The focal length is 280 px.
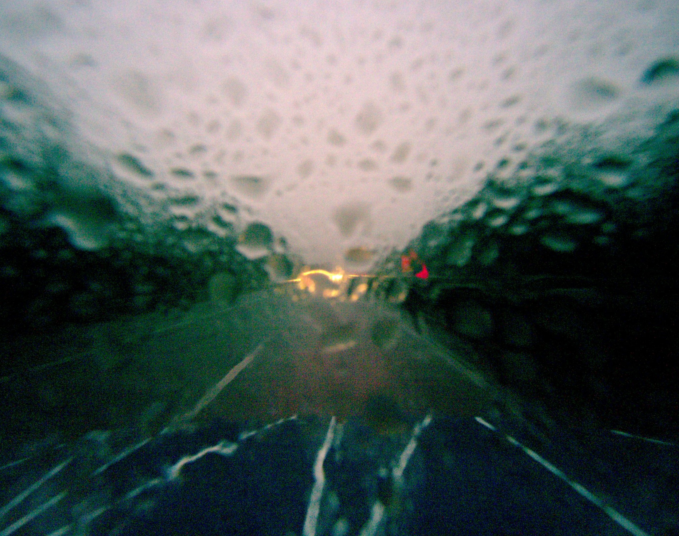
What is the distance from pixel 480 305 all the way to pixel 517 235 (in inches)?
1736

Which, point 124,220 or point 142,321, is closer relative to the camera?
point 142,321

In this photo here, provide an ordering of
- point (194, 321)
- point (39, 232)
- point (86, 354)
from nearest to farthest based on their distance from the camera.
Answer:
point (86, 354) < point (194, 321) < point (39, 232)

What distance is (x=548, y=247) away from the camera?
1668 inches

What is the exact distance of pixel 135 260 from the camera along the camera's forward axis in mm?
43738

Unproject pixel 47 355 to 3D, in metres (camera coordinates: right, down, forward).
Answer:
(-6.88, 2.06, 6.42)

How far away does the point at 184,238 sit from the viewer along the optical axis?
74.7 metres

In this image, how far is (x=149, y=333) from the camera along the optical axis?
8788 millimetres

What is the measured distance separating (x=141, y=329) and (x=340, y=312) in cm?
685

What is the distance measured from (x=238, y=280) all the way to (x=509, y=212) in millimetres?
51156

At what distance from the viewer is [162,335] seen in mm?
8397

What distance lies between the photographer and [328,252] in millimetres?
4115

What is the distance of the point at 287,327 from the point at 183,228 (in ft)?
252

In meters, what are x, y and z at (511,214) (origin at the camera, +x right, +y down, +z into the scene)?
(33.72, -10.37, 55.69)

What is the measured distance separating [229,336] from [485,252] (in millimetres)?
65758

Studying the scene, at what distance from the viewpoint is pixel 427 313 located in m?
9.82

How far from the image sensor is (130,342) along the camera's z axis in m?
7.57

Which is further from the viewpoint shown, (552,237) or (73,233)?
(552,237)

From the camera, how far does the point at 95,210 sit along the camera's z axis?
31.1 metres

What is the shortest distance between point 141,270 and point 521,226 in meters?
50.6

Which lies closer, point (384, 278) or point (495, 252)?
point (384, 278)

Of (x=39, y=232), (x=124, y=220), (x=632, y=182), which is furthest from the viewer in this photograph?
(x=124, y=220)

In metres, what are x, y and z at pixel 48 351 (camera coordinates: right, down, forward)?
(-7.25, 2.09, 6.80)
